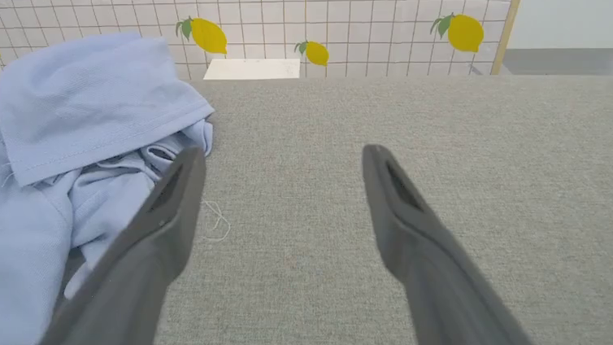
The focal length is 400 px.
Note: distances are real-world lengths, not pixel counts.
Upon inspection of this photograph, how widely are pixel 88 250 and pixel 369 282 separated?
0.171 metres

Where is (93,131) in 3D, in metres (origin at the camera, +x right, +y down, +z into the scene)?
(-0.142, -0.027, 0.250)

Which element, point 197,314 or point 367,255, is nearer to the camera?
point 197,314

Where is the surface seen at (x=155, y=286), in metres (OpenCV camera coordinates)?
(-0.029, 0.022, 0.076)

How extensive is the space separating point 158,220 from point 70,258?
0.689 feet

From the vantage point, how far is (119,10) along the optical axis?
0.847 metres

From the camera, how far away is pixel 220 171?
314 mm

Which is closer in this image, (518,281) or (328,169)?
(518,281)

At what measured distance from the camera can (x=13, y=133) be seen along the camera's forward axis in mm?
231

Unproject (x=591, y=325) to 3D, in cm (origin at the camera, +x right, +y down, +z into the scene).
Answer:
(15.0, 8.0, 22.6)

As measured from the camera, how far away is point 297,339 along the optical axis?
0.724 feet

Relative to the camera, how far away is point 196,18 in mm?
864

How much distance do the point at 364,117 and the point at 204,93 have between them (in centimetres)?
17.6

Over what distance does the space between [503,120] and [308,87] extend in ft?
0.619

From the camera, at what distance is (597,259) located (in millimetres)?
255

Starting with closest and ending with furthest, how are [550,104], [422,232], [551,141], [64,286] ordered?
[422,232], [64,286], [551,141], [550,104]

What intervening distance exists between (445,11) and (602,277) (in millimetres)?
751

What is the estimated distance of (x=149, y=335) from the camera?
7.4 centimetres

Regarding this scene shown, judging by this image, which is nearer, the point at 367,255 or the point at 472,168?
the point at 367,255

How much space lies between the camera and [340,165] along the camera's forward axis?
1.041 feet

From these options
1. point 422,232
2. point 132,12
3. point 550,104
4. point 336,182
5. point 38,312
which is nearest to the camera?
point 422,232

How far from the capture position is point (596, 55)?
1129 mm

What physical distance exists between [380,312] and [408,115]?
0.643 ft
